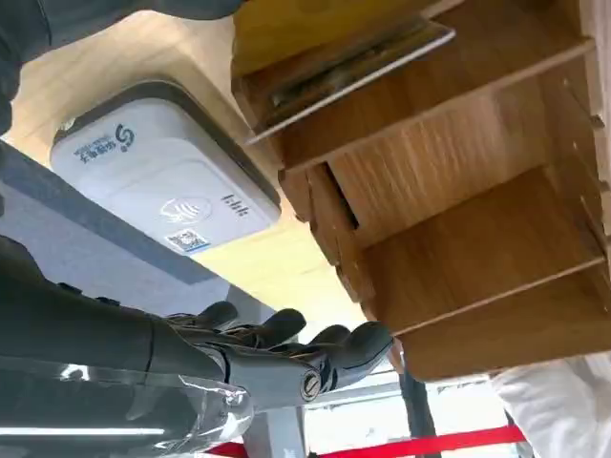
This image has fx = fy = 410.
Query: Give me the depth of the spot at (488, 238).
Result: Approx. 0.196 m
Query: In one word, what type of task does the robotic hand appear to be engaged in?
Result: Manipulation
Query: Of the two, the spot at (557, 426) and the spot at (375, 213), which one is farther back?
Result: The spot at (557, 426)
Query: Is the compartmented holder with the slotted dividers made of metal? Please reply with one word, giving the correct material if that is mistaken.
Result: Wood
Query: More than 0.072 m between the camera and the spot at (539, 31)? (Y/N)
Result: Y
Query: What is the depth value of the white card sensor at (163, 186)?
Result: Approx. 0.230 m
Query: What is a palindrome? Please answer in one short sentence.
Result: A palindrome is a word or phrase that reads the same forwards and backwards.
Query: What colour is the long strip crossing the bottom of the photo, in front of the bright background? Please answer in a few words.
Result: Bright red.
